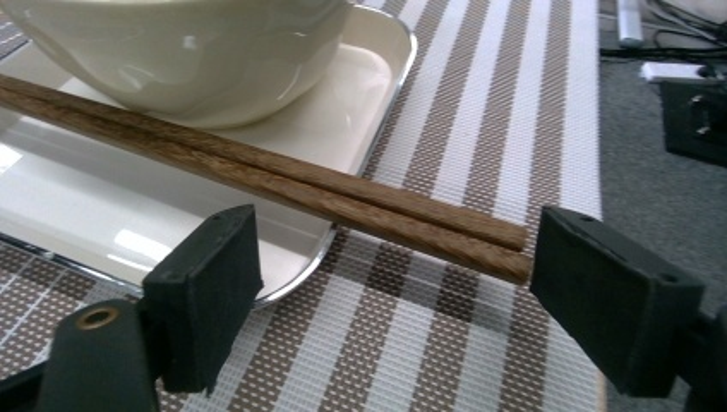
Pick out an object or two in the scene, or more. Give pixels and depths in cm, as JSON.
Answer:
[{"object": "white tray", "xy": [378, 78], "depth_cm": 17.0}, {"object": "chopsticks", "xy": [258, 175], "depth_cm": 11.0}]

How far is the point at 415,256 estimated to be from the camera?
0.408 feet

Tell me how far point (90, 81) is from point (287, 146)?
6.5 cm

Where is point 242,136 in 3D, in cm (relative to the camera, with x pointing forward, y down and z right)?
(14.9, -2.7, -4.8)

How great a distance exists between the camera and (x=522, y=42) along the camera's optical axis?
194mm

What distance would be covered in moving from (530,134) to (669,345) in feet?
0.36

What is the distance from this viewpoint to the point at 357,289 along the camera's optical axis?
0.386ft

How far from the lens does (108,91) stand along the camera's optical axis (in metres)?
0.12

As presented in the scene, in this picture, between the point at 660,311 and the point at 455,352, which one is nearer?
the point at 660,311

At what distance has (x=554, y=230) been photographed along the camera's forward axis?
0.08 metres

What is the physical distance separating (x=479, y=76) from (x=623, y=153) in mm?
975

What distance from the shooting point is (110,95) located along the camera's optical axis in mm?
119

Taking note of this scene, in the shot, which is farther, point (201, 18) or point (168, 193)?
point (168, 193)

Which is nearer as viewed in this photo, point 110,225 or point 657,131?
point 110,225

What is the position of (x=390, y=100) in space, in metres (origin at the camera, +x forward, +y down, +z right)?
(0.141, -0.040, 0.010)

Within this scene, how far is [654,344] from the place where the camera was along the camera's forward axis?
2.47 inches

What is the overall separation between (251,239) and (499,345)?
7.7cm

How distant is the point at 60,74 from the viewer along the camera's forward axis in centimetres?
16.1
